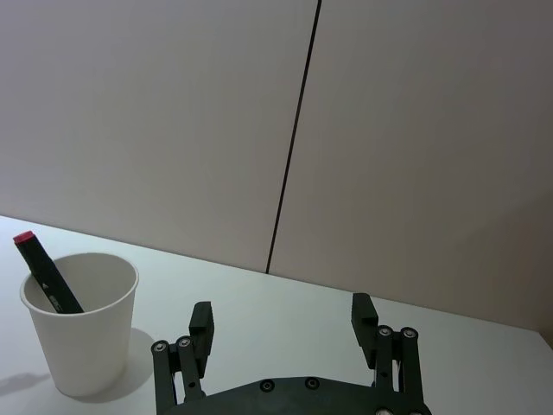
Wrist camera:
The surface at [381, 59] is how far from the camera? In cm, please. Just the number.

38.2

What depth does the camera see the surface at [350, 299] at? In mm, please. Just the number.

506

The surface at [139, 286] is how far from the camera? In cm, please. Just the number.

46.0

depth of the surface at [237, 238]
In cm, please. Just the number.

51.2

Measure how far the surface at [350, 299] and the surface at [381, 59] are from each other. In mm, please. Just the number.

329

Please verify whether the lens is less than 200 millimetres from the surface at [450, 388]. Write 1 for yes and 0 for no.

0

